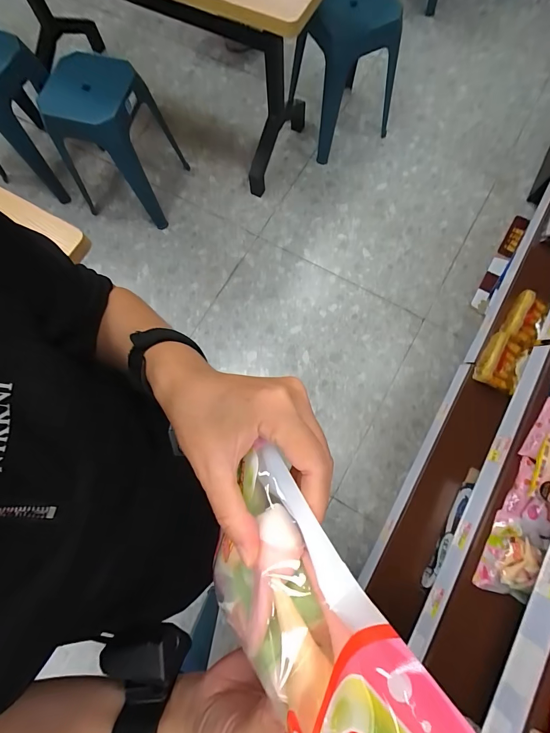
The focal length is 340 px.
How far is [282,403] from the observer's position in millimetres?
176

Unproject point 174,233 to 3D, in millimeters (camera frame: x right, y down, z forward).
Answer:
(-443, -588, 1504)

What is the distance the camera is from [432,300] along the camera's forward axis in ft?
4.63

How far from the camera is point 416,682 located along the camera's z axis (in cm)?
12.9

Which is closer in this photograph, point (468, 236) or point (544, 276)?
point (544, 276)

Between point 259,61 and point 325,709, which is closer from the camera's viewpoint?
point 325,709

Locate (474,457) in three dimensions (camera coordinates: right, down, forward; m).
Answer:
(0.642, 0.292, 1.097)

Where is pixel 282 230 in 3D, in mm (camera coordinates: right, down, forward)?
(34, -596, 1498)

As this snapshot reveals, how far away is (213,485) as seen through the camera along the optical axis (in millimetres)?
183

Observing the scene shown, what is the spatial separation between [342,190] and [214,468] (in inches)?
65.77

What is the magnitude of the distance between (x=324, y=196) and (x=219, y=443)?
1671mm

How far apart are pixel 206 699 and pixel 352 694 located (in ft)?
0.55

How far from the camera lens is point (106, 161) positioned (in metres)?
1.58

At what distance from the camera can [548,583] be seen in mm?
535

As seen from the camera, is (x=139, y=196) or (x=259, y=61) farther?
(x=259, y=61)

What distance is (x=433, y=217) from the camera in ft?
4.98

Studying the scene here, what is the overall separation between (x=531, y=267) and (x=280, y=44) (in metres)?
1.17

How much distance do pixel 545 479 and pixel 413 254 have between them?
102.0 centimetres

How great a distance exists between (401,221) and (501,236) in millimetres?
417

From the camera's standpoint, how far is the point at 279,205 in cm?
152.1

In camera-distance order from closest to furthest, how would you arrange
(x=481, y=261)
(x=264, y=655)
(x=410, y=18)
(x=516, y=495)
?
1. (x=264, y=655)
2. (x=516, y=495)
3. (x=481, y=261)
4. (x=410, y=18)

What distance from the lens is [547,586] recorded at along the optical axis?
535 mm

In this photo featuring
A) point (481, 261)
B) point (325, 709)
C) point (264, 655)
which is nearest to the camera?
point (325, 709)
